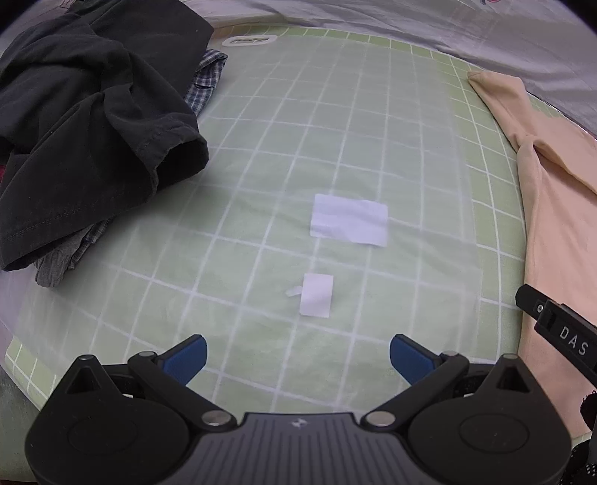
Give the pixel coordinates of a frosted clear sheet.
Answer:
(261, 156)

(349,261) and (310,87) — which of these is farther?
(310,87)

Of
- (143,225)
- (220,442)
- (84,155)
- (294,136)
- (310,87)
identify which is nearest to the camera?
(220,442)

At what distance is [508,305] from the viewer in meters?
0.17

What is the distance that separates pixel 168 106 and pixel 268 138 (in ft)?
0.33

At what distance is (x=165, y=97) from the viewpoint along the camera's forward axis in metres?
0.19

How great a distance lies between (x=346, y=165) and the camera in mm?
227

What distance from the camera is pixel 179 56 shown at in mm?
224

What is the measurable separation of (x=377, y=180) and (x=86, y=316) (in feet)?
0.90

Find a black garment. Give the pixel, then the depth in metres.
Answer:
(85, 124), 0.143 metres

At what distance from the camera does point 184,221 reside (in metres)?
0.21

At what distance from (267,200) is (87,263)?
0.17m

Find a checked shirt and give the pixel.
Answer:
(203, 88)

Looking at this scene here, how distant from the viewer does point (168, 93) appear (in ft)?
0.62

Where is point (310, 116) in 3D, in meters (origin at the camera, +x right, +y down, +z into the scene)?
(0.013, -0.159, 0.255)

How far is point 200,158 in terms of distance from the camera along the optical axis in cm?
20.5

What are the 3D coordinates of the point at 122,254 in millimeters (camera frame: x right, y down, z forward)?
(-149, -14, 203)

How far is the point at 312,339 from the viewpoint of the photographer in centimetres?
17.4

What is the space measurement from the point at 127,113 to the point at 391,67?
1.140 ft
